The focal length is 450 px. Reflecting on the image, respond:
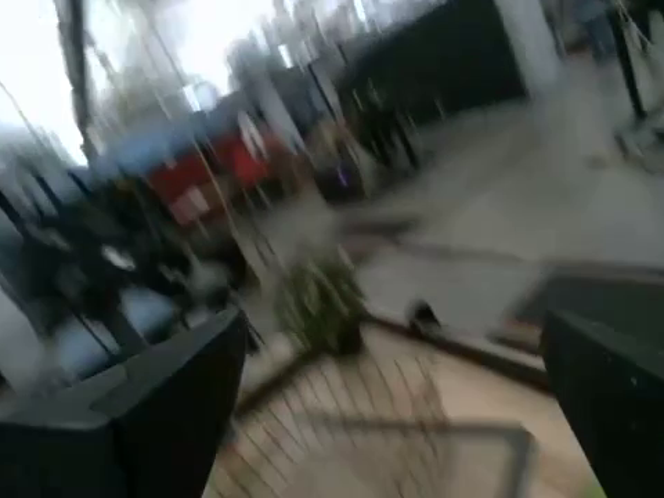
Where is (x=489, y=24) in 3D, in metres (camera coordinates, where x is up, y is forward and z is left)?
(2.412, 4.756, -1.687)

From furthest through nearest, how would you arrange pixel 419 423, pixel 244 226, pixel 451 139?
pixel 451 139 → pixel 244 226 → pixel 419 423

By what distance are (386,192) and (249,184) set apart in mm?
1484

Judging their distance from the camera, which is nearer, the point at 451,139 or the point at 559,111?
the point at 559,111

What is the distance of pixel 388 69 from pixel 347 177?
122.5cm

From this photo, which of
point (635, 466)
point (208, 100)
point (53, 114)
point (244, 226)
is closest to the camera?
point (635, 466)

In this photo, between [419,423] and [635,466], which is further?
[419,423]

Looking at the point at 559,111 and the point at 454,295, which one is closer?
the point at 454,295

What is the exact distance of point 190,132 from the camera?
452.8cm

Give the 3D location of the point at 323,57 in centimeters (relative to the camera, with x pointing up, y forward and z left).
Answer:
(194.7, 460.1, 8.6)

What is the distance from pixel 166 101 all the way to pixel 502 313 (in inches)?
146.07

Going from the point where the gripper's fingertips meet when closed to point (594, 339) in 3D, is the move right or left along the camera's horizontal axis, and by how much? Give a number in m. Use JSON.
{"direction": "right", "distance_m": 0.035}

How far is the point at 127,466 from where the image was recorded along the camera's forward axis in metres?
0.061

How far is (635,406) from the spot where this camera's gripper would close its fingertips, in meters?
0.051

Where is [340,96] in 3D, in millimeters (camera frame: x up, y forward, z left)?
(1597, 4729, -100)

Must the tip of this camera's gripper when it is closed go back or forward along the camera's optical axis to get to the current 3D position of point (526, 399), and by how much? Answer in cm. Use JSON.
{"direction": "forward", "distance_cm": 43.2}

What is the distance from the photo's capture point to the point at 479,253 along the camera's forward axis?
110.17 inches

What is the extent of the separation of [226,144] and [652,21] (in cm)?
368.9

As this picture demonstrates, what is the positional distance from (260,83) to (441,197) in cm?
213.5

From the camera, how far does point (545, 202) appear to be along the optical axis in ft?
9.834

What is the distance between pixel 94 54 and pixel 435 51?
3341 millimetres

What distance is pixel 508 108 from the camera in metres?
5.246

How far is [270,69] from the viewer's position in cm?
453.5

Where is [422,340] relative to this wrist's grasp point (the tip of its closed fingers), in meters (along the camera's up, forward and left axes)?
(-0.136, 0.647, -0.138)

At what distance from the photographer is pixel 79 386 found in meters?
0.068

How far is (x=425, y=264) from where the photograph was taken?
302.7 centimetres

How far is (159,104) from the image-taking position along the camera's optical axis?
4382 millimetres
